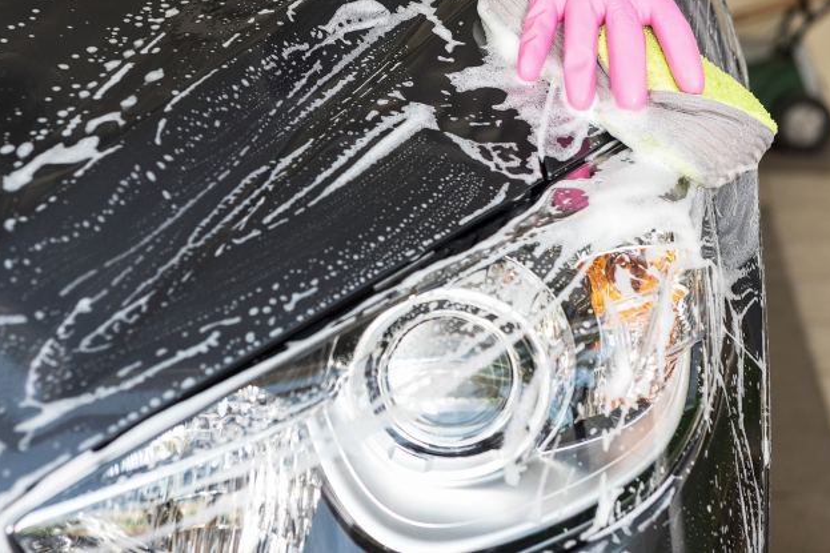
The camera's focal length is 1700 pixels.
Query: The headlight lens: more than 70 cm from the lens or not? Return a boolean.
Result: true
Query: Let me know whether the sponge located at 668,115 is farther from the camera than 60 cm. Return a boolean.
Result: true
Query: From the camera's point of view, is the spot at 220,412 more than 67 cm away? Return a boolean.
Result: true
Query: how far apart the sponge located at 668,115 and the headlight lens located at 446,399
Give it in cm. Digits only.
Result: 26.3
